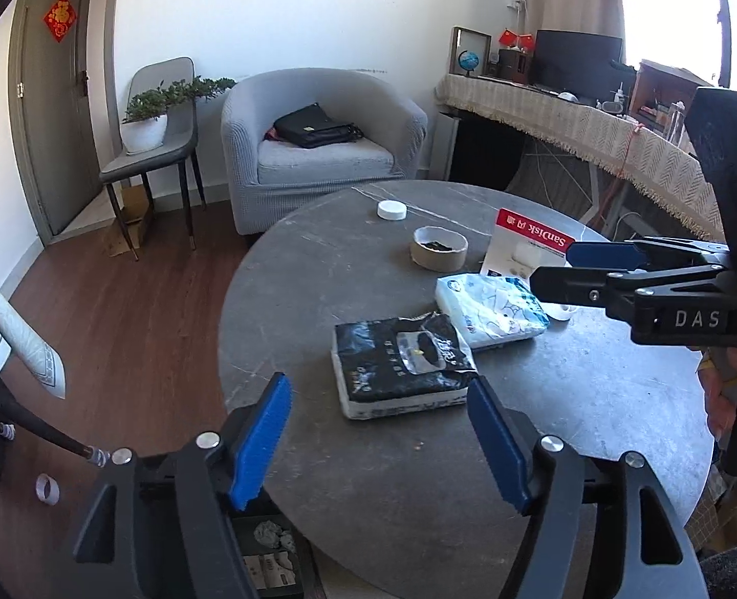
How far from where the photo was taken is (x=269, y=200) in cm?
98.3

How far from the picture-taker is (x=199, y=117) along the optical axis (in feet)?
3.81

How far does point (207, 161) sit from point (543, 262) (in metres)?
1.61

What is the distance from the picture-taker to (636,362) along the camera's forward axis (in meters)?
0.19

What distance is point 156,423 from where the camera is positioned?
61.3 cm

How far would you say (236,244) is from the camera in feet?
3.94

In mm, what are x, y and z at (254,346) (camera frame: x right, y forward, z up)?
(-73, 189, -30)

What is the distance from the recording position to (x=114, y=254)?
44.32 inches

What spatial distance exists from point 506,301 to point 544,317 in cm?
3.1

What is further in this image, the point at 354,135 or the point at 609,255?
the point at 354,135

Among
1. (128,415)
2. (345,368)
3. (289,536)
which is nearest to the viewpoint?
(345,368)

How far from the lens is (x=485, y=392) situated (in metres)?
0.10

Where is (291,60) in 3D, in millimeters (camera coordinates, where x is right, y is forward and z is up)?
(-372, 1142, 1131)

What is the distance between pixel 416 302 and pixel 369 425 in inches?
4.08

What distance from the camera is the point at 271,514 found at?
0.49m

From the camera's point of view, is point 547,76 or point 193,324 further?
point 547,76

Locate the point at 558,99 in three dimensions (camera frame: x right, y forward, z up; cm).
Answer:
(65.1, 77.2, 69.3)

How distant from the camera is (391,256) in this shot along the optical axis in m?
0.27

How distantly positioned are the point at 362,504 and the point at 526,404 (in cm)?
11.2

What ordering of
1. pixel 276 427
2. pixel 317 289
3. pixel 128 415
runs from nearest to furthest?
1. pixel 276 427
2. pixel 317 289
3. pixel 128 415

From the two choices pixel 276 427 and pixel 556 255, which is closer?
pixel 276 427

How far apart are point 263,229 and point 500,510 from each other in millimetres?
1097

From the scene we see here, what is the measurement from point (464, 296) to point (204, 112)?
1.55 m
